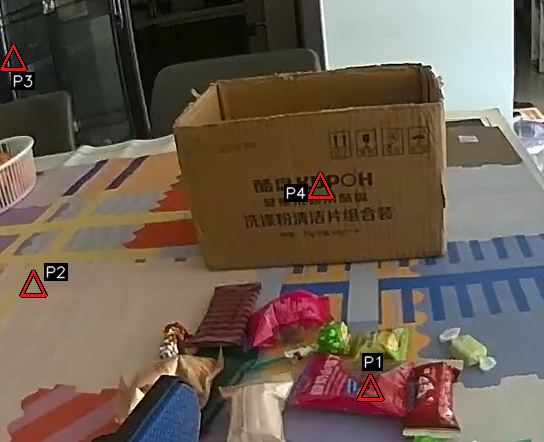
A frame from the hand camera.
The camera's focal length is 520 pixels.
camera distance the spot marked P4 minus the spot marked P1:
0.126 m
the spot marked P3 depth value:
2.002 m
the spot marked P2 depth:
0.565 m
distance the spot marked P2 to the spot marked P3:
1.854 m
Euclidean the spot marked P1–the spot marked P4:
0.187 m
